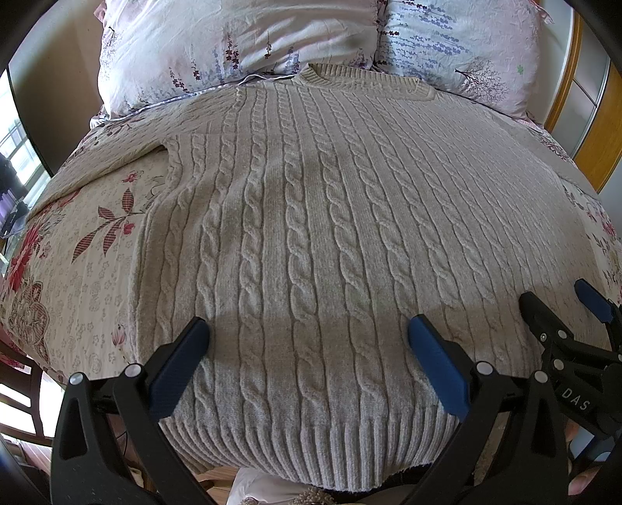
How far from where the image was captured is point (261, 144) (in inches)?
7.60

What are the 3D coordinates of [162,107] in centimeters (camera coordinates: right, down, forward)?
(-25.2, -25.0, 29.5)

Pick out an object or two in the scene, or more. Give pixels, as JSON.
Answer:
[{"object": "chair", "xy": [20, 389]}, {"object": "beige cable-knit sweater", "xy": [311, 233]}, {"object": "floral bedsheet", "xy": [78, 264]}]

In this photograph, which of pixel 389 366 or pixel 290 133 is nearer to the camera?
pixel 389 366

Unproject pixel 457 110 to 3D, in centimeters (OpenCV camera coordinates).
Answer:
(22.9, -22.2, 27.0)

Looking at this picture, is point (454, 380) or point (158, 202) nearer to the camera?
point (454, 380)

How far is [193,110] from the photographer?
24.5cm

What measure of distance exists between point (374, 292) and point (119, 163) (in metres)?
0.293

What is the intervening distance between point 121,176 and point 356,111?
0.269m

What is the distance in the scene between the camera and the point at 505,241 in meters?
0.136

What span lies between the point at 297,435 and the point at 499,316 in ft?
0.423

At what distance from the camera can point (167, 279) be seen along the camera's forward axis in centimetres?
12.4

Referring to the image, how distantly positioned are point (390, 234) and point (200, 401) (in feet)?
0.456

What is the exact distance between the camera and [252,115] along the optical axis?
22.9 centimetres

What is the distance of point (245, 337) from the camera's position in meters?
0.109

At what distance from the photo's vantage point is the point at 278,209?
0.152 metres

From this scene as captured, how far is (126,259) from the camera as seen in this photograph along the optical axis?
133 mm

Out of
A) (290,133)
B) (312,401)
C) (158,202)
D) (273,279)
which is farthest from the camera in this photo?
(290,133)
